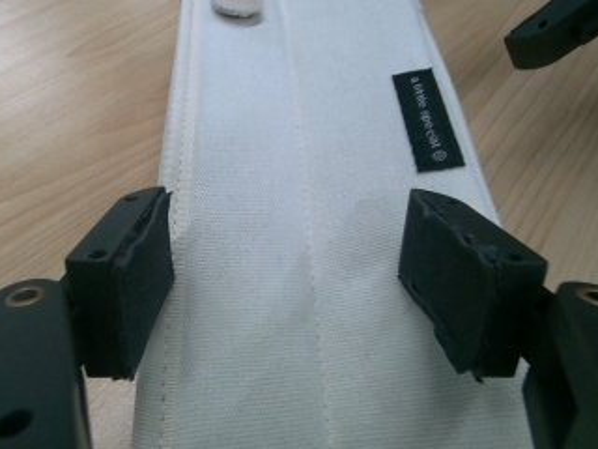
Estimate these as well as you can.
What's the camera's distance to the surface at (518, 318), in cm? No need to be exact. Roughly 8 cm
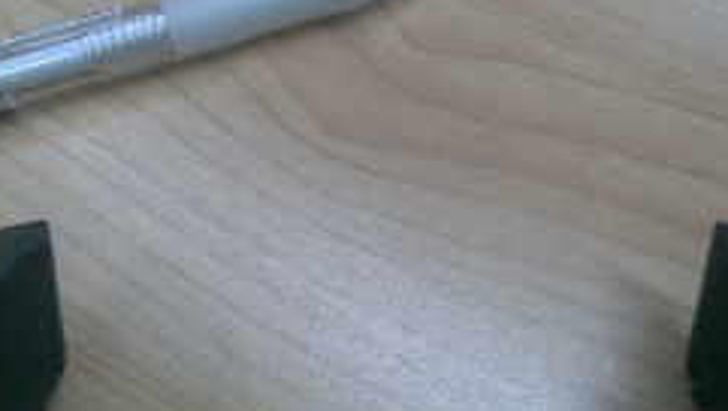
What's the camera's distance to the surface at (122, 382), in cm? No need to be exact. Roughly 9 cm
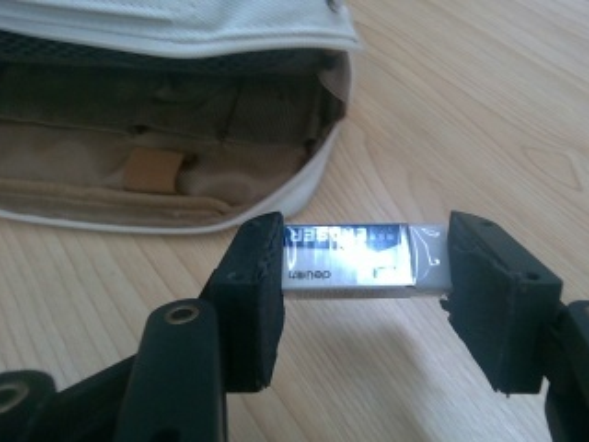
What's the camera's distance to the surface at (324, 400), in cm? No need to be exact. Roughly 14 cm
